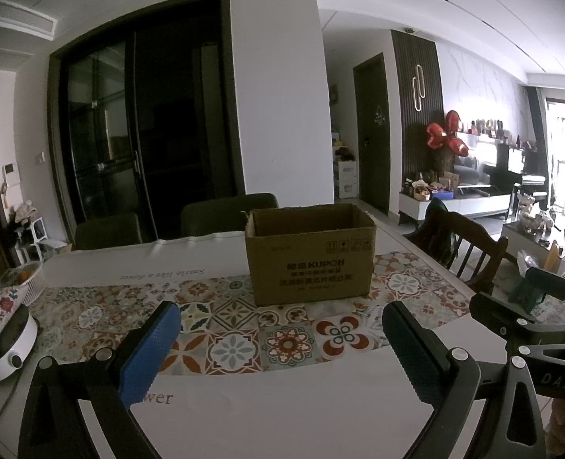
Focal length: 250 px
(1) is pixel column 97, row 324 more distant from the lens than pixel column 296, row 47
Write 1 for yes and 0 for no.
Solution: 0
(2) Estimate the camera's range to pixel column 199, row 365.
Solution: 12.9 in.
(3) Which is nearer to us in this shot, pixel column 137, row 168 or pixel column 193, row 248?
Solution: Pixel column 193, row 248.
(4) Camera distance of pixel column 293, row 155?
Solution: 60.1 in.
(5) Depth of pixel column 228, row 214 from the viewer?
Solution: 34.3 in.
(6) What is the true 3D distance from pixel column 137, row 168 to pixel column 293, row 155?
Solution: 43.3 in.
